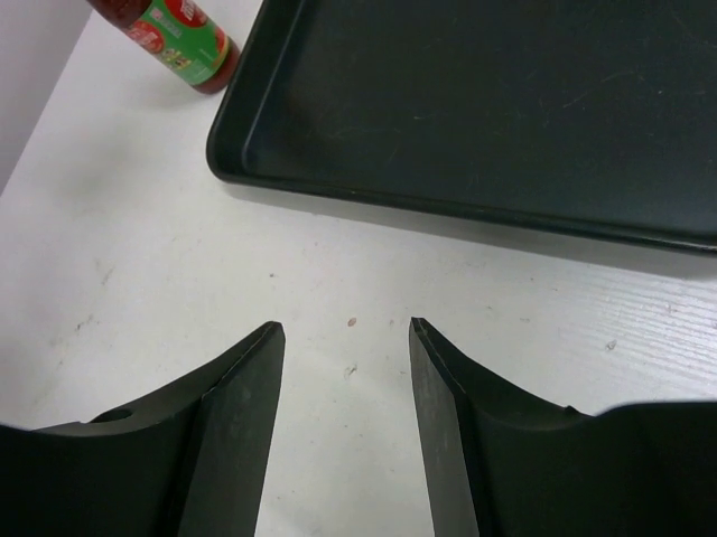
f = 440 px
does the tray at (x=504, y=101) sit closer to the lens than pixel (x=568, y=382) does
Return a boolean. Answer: false
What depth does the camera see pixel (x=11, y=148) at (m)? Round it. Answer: 0.58 meters
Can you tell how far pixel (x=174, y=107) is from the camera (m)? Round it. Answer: 0.40 meters
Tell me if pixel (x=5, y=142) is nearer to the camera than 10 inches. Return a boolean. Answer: false
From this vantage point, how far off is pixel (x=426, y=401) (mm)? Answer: 109 millimeters
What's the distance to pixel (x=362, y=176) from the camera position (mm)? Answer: 277 millimeters
